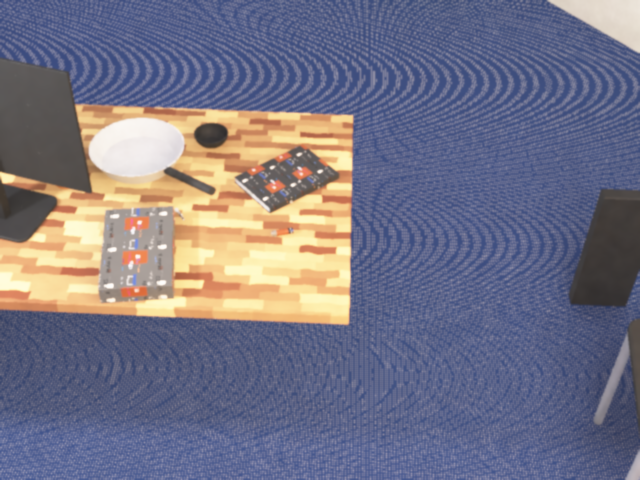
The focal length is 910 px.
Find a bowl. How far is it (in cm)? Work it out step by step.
Location: (211, 135)
Edge pixels: (194, 136), (227, 136)
Size in the image = 227 - 194 = 33 px
Physical size ≈ 8.6 cm
Depth = focal length × physical size / size in the image = 910 × 8.6 / 33 = 237.2 cm
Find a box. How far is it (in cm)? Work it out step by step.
Location: (137, 255)
Edge pixels: (101, 254), (174, 254)
Size in the image = 174 - 101 = 73 px
Physical size ≈ 16.2 cm
Depth = focal length × physical size / size in the image = 910 × 16.2 / 73 = 201.9 cm
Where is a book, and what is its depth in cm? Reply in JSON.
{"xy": [286, 178], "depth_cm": 229.0}
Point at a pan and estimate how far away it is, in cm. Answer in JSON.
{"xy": [141, 152], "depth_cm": 237.2}
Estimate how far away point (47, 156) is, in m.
2.02
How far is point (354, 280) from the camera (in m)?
3.27
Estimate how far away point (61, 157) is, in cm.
200.3
